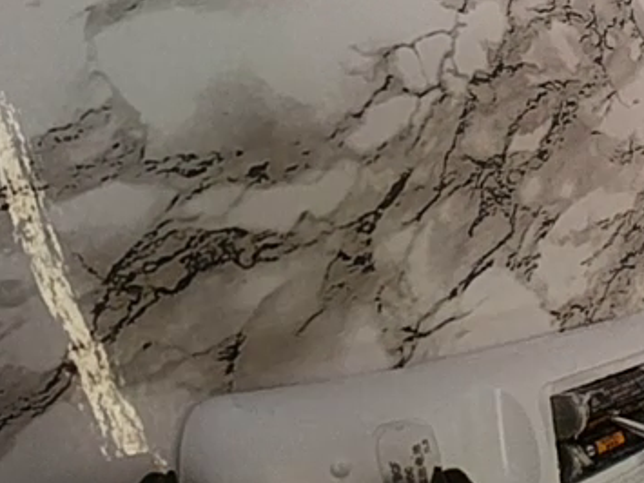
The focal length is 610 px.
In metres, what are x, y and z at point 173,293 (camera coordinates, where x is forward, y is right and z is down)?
(0.110, -0.027, 0.010)

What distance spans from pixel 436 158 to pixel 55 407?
10.0 centimetres

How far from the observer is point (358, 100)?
137mm

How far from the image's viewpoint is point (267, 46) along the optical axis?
5.04 inches

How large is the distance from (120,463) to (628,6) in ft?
0.751

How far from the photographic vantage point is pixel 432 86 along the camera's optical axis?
0.148m

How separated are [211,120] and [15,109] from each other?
0.127 ft

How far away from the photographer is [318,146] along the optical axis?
0.425 ft

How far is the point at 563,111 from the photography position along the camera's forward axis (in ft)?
0.562

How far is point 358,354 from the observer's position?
0.410 feet

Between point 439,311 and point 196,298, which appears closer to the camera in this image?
point 196,298

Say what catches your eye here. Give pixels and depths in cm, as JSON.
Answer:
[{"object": "remote control", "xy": [414, 463], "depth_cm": 10.1}]

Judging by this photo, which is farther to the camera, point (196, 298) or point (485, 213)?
point (485, 213)

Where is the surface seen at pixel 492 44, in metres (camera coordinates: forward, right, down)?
(0.162, 0.049, -0.055)

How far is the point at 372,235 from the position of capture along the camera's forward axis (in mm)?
132

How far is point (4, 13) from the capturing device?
0.102 metres

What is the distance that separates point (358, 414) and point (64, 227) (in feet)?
0.200

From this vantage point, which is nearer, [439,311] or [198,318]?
[198,318]
